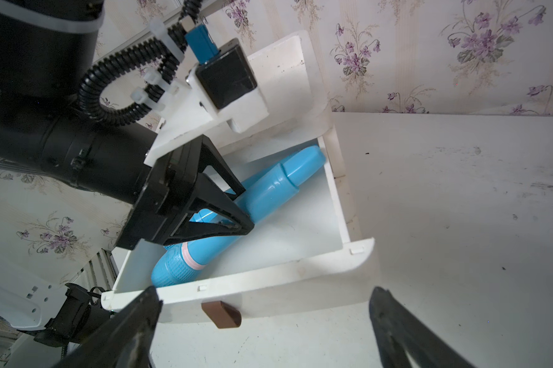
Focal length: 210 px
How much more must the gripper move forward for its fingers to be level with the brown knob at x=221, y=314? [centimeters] 4.9 cm
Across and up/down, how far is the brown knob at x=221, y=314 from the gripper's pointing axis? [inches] left: 1.4 in, down: 3.5 in
